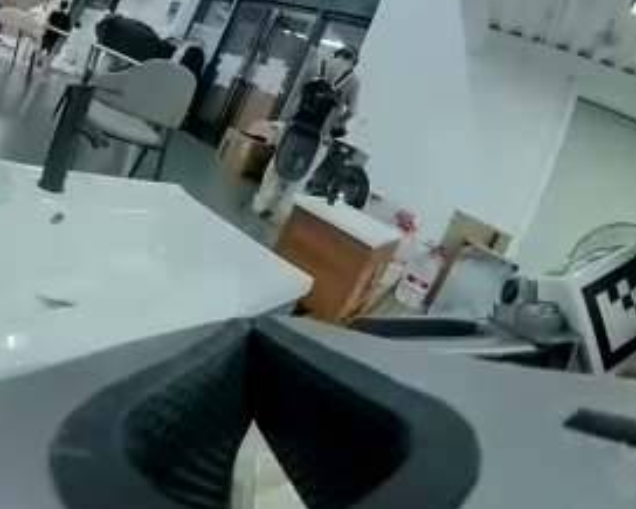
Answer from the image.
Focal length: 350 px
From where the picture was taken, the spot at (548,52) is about 3.10 meters away.
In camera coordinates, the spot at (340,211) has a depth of 1.74 meters.
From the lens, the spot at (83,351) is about 0.30 meters away.
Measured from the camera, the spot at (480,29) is 2.93 meters away.
